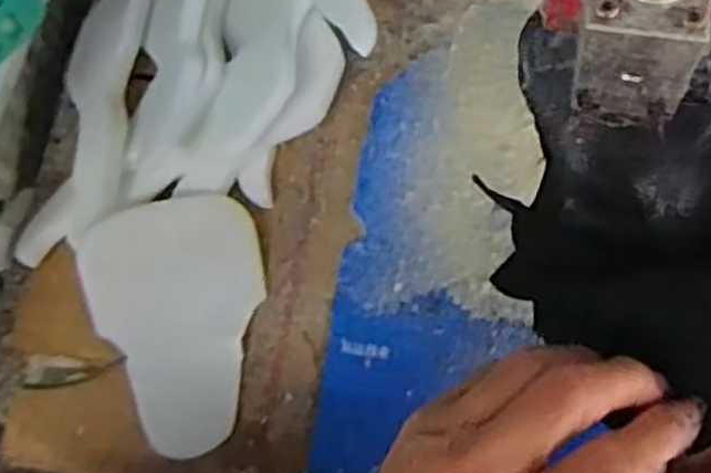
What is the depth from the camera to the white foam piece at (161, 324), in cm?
50.9
